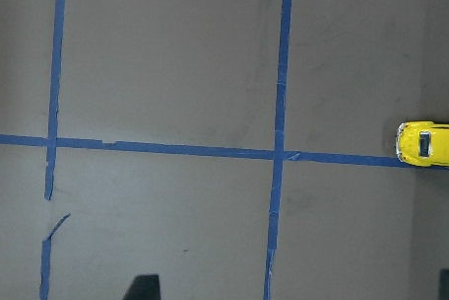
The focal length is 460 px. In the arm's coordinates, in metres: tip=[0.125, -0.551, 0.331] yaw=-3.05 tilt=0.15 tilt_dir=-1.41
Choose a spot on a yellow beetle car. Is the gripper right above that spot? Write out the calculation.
Yellow beetle car: pixel (425, 143)
Where the gripper would land: (279, 182)
Error right in the image ≈ 0.146 m
Error up in the image ≈ 0.039 m
Image right, in the arm's axes = (cos(yaw), sin(yaw)) = (cos(-3.05), sin(-3.05)) = (-0.996, -0.091)
Image up, in the arm's axes = (-sin(yaw), cos(yaw)) = (0.091, -0.996)
Move = error right · image right + error up · image up = 0.146 · (-0.996, -0.091) + 0.039 · (0.091, -0.996) = (-0.142, -0.052) m
Goal = tip + move = (0.125, -0.551) + (-0.142, -0.052) = (-0.017, -0.603) m
Length of the move = √((-0.142)² + (-0.052)²) = 0.151 m
Lined up (within 0.02 m)? 0.151 ≥ 0.02, so no
